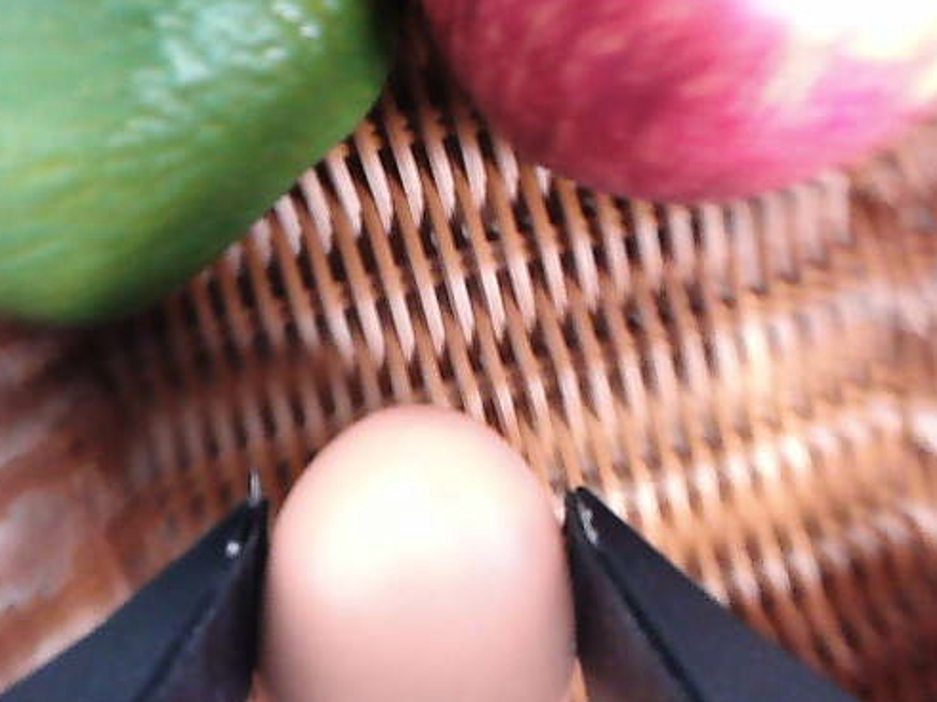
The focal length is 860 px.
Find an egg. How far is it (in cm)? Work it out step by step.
Position in the image: (418, 643)
Opposite edges: (266, 589), (569, 589)
Size in the image = 569 - 266 = 303 px
Physical size ≈ 3.7 cm
Distance from the camera = focal length * physical size / size in the image = 860 * 3.7 / 303 = 10.5 cm
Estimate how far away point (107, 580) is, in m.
0.138
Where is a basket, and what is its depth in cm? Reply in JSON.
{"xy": [773, 372], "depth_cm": 14.4}
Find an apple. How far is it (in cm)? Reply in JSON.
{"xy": [672, 27], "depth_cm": 7.4}
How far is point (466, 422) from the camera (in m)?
0.111
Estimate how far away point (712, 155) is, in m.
0.087
